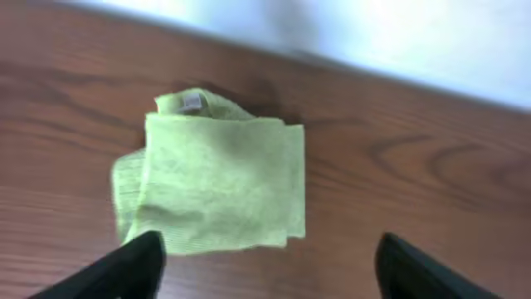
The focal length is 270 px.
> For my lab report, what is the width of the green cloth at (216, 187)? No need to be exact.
20 centimetres
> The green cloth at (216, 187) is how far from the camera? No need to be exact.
27 centimetres
